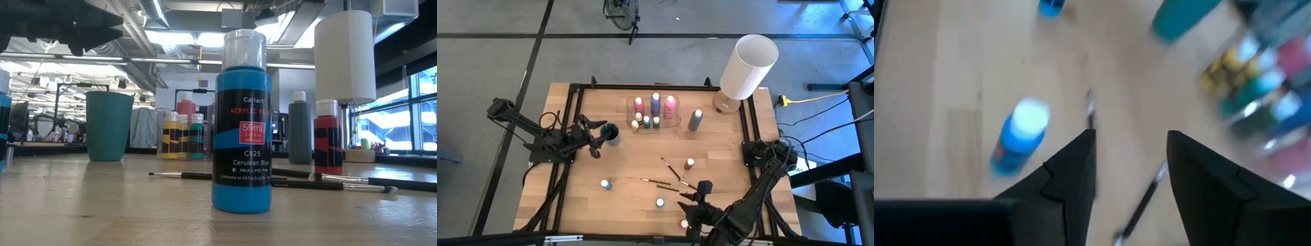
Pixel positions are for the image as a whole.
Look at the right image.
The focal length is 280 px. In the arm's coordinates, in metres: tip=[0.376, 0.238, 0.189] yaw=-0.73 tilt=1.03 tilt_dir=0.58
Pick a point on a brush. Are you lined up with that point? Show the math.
Brush: at (1142, 205)
Where the gripper would land, going straight down: (1031, 229)
Error right in the picture ≈ 0.120 m
Error up in the picture ≈ 0.034 m
Picture right, in the arm's axes = (cos(yaw), sin(yaw)) = (cos(-0.73), sin(-0.73)) = (0.745, -0.667)
Picture up, in the arm's axes = (-sin(yaw), cos(yaw)) = (0.667, 0.745)
Move = error right · picture right + error up · picture up = 0.120 · (0.745, -0.667) + 0.034 · (0.667, 0.745) = (0.112, -0.055) m
Target = tip + move = (0.376, 0.238) + (0.112, -0.055) = (0.488, 0.183) m
Distance to move = √(0.112² + (-0.055)²) = 0.125 m
Lined up (within 0.02 m)? 0.125 ≥ 0.02, so no
